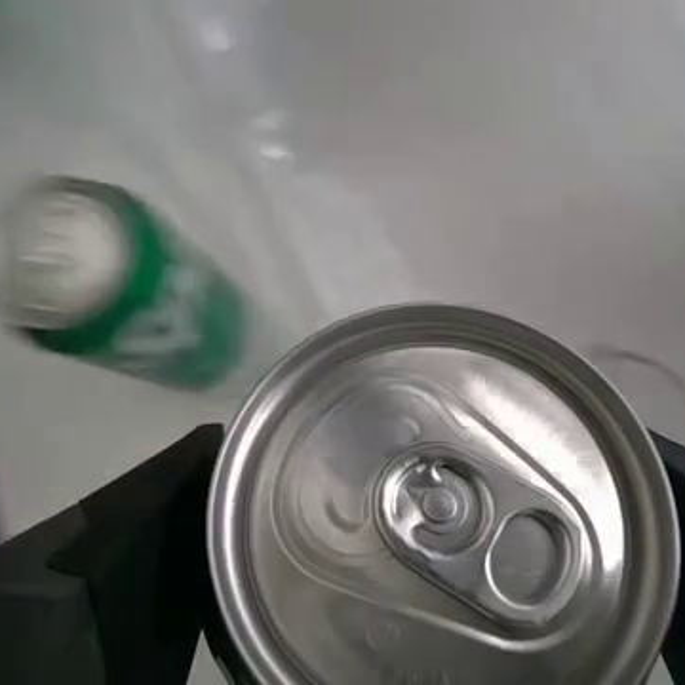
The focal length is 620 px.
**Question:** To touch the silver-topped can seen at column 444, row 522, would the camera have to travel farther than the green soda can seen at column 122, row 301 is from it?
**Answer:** no

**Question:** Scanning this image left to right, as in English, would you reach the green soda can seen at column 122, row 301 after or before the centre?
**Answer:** before

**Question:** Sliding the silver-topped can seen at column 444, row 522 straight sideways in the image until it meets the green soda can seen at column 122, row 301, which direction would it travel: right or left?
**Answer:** left

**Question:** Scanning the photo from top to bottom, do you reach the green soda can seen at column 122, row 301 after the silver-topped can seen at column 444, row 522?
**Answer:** no

